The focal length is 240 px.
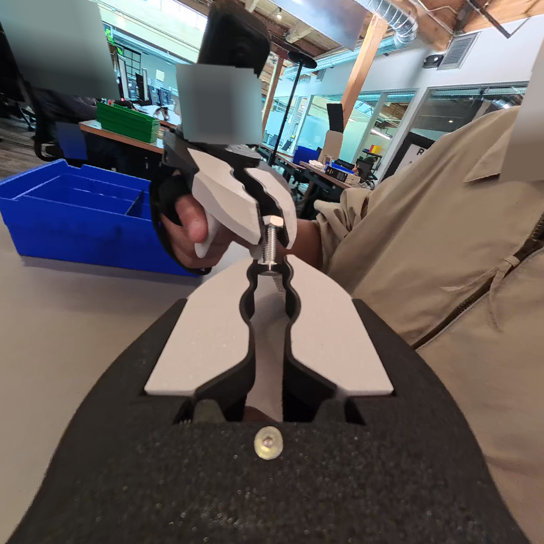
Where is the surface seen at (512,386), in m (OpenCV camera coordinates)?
(0.218, 0.104, 0.214)

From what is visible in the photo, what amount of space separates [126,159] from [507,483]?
2.18 metres

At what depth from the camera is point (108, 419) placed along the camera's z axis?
5.6 cm

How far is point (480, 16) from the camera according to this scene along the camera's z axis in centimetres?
321.5

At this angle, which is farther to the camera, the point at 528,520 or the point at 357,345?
the point at 528,520

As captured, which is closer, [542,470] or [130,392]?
[130,392]

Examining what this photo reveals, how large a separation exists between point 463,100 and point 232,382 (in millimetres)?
5310

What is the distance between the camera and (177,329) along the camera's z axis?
0.08 metres

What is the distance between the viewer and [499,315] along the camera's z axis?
0.24 meters

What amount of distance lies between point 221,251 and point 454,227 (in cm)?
29.6

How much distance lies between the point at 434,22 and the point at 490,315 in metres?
5.08

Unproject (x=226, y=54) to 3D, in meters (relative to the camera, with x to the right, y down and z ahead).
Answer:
(-0.032, -0.153, 0.172)

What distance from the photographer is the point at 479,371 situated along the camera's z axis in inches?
9.43

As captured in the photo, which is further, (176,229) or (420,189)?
(420,189)

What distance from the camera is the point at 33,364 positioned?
0.24 meters

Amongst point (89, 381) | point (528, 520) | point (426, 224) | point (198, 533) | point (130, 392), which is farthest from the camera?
point (426, 224)

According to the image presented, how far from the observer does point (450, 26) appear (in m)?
3.45

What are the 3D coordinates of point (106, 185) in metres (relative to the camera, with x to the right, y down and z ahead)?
(-0.344, -0.178, 0.502)

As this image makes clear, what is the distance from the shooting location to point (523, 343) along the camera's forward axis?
220mm

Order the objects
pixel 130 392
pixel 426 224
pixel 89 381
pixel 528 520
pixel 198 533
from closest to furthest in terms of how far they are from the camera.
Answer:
pixel 198 533
pixel 130 392
pixel 528 520
pixel 89 381
pixel 426 224

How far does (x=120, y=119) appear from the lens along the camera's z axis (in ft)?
4.59

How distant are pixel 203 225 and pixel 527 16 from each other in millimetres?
4942
